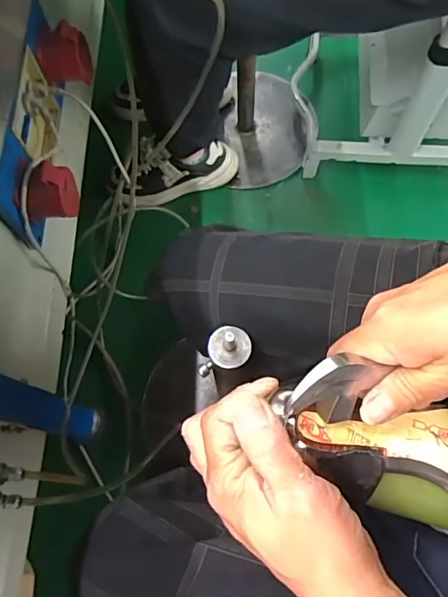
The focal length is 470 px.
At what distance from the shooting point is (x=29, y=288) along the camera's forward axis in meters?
0.716

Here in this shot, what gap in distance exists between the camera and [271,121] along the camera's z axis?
3.835 feet

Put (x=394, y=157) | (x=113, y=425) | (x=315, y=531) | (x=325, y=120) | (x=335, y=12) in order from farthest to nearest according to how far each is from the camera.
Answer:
(x=325, y=120), (x=394, y=157), (x=113, y=425), (x=335, y=12), (x=315, y=531)

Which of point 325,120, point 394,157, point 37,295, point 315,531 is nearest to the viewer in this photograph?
point 315,531

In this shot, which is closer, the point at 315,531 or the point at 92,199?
the point at 315,531

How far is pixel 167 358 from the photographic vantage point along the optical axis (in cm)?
91.7

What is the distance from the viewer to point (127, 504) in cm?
42.1

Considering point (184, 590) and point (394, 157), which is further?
point (394, 157)

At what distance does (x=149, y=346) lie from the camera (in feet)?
3.546

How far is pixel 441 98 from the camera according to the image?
896 millimetres

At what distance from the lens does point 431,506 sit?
302mm

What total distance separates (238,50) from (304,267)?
1.537 feet

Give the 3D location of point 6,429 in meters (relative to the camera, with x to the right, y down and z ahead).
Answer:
(-0.290, 0.175, 0.625)

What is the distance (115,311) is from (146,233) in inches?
7.71

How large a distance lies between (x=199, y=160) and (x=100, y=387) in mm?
521

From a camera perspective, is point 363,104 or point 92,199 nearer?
point 363,104

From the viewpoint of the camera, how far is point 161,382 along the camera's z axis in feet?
2.959

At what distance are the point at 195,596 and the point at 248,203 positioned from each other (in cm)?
87.6

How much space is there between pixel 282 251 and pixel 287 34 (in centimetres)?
41.7

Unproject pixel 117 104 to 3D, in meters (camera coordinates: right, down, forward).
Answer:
(-0.261, -0.475, 1.146)

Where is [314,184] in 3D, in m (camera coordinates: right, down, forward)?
(0.212, -0.268, 1.102)

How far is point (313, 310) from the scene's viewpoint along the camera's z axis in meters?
0.399

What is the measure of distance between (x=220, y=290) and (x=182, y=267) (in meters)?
0.051
